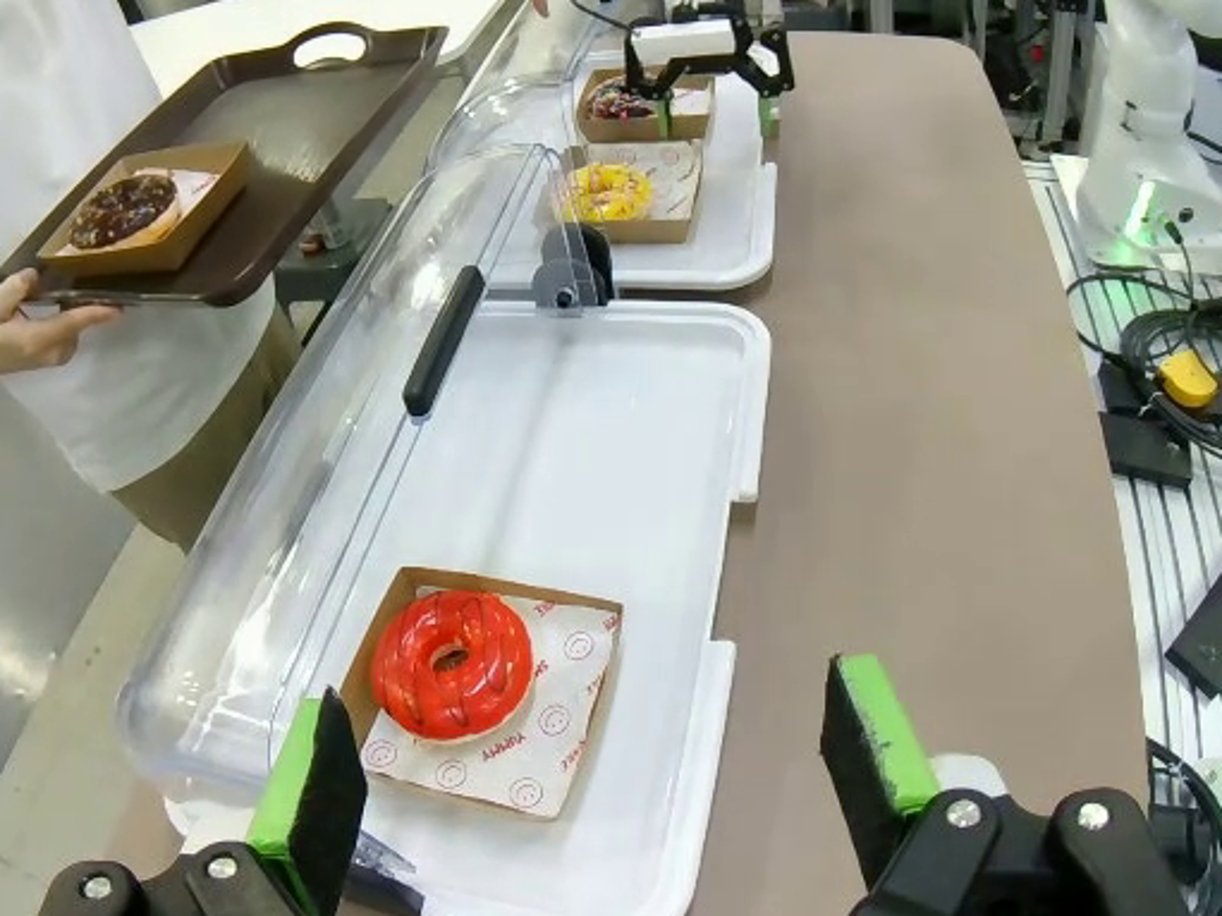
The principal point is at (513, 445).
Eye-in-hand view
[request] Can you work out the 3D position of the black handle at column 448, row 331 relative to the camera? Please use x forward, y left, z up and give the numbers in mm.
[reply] [402, 29, 52]
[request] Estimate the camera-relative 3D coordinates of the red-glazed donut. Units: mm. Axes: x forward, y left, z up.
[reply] [470, 32, -126]
